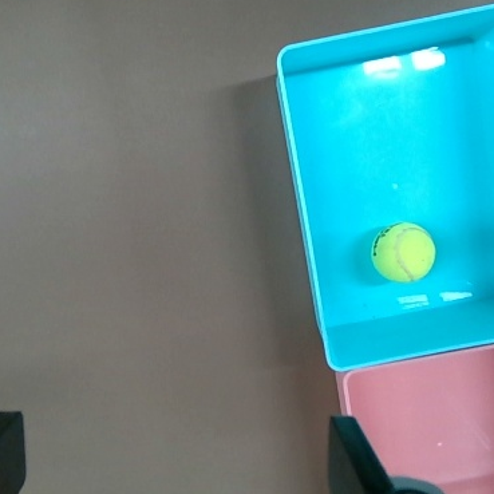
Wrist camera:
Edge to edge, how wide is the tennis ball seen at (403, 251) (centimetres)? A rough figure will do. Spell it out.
Six centimetres.

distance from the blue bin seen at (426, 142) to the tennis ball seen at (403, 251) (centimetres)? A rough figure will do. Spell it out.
Fourteen centimetres.

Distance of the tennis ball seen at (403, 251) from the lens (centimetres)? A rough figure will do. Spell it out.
Fifty-four centimetres.

